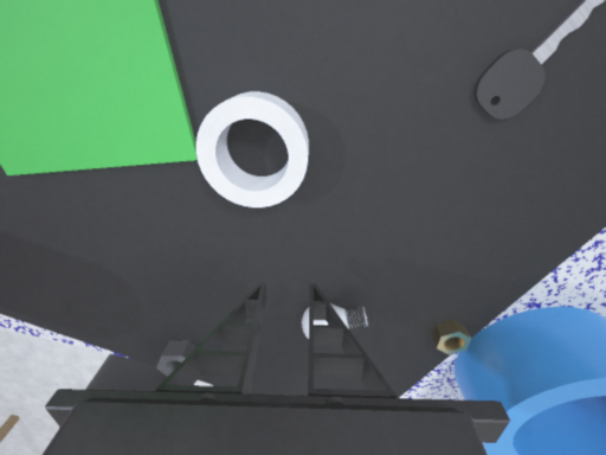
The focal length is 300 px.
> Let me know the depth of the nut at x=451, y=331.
19.3 cm.
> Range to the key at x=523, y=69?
12.4 cm.
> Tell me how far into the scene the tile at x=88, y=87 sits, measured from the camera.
13.4 cm.
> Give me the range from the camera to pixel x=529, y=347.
17.6 cm.
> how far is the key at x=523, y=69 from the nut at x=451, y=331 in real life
14.8 cm.
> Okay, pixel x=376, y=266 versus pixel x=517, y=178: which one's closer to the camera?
Pixel x=517, y=178.
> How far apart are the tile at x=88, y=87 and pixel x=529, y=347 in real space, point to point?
26.7 cm.
